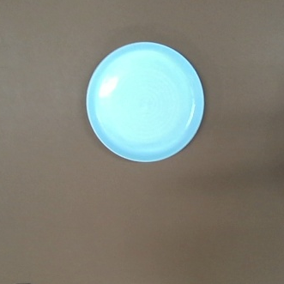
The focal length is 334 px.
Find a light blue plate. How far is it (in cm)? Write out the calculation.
Position in the image: (145, 100)
Edge pixels: (145, 42), (145, 161)
Size in the image = 161 - 42 = 119 px
True size ~ 18.6 cm
Distance from the camera = focal length * true size / size in the image = 334 * 18.6 / 119 = 52.2 cm
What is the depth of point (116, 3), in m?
0.51
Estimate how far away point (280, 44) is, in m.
0.52
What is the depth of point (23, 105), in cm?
54.6
